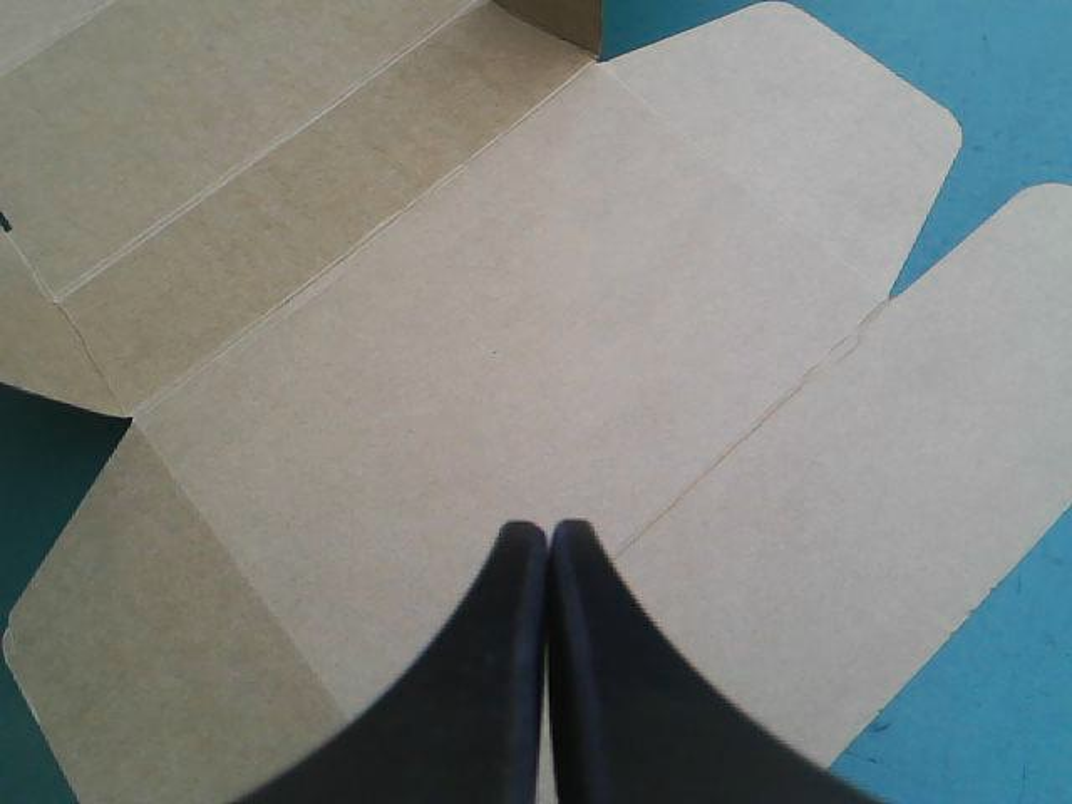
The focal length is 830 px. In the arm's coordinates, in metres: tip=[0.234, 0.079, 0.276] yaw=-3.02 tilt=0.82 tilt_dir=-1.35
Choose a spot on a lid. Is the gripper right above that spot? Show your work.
Lid: pixel (501, 334)
Spot straight below the gripper: (588, 692)
Error right in the image ≈ -0.036 m
Error up in the image ≈ 0.147 m
Image right, in the arm's axes = (cos(yaw), sin(yaw)) = (cos(-3.02), sin(-3.02)) = (-0.993, -0.121)
Image up, in the arm's axes = (-sin(yaw), cos(yaw)) = (0.121, -0.993)
Move = error right × image right + error up × image up = -0.036 × (-0.993, -0.121) + 0.147 × (0.121, -0.993) = (0.054, -0.142) m
Goal = tip + move = (0.234, 0.079) + (0.054, -0.142) = (0.288, -0.063) m
Length of the move = √(0.054² + (-0.142)²) = 0.152 m
Lined up (within 0.02 m)? 0.152 ≥ 0.02, so no
